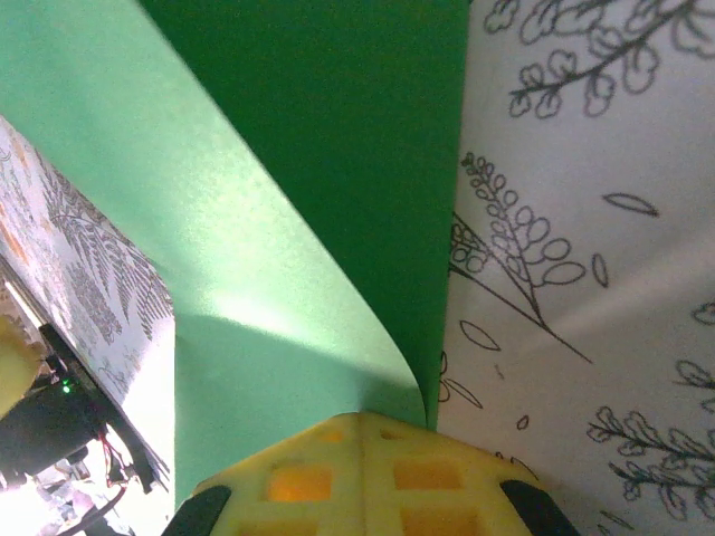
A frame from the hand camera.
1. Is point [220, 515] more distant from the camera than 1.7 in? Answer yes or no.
yes
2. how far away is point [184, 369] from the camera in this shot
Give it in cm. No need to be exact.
15 cm, roughly.
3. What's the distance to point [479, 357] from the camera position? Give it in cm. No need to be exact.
Point [479, 357] sits about 6 cm away.
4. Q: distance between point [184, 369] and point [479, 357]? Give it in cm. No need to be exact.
Best guess: 12 cm.
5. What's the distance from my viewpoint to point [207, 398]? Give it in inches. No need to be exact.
Around 6 in.
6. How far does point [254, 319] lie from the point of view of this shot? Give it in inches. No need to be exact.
Maybe 4 in.
